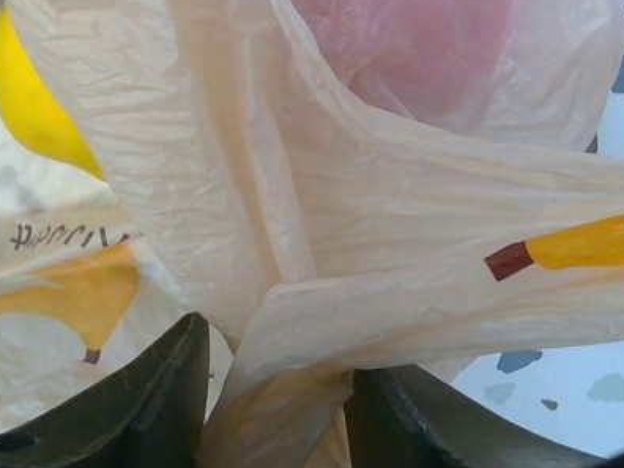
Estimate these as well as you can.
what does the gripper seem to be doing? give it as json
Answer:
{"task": "handling a plastic bag", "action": "gripping or pulling at the thin plastic"}
How far does pixel (205, 44) sit from the point at (235, 103)? Answer in centimetres. Reply in plain English.
Answer:
It comes to 1.2 cm.
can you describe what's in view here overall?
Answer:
a thin, cream-coloured plastic bag with yellow-orange printed shapes and some upside-down lettering fills most of the view. a pinkish shape shows through it at the top, and dark gripper fingers are at the bottom. behind it there's a pale surface with grey and bluish speckles.
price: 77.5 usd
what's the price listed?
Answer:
the price is 77.5 usd.
Range to the point at (235, 103)? Answer in centimetres. Reply in plain English.
Answer:
Maybe 11.6 cm.
